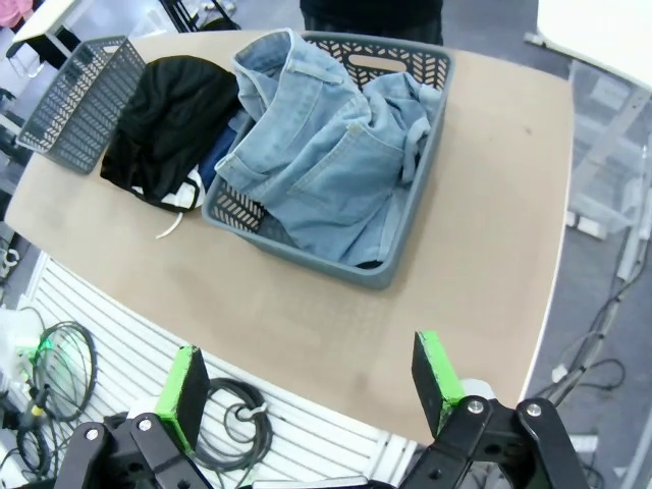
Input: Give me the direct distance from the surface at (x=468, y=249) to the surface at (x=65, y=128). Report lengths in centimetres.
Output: 72.8 cm
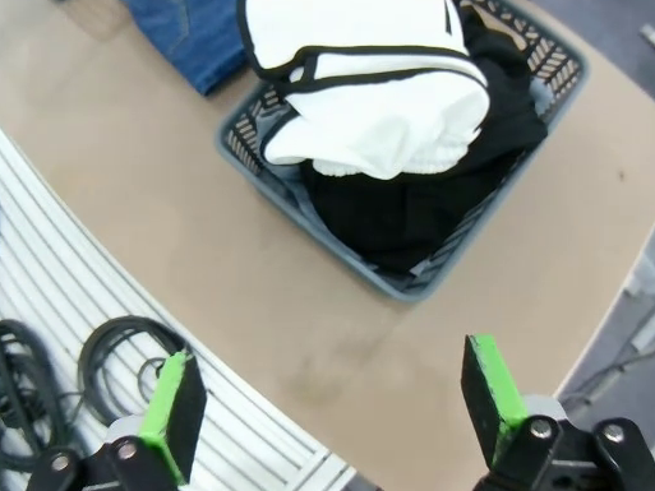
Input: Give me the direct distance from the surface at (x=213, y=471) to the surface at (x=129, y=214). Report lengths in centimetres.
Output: 36.0 cm
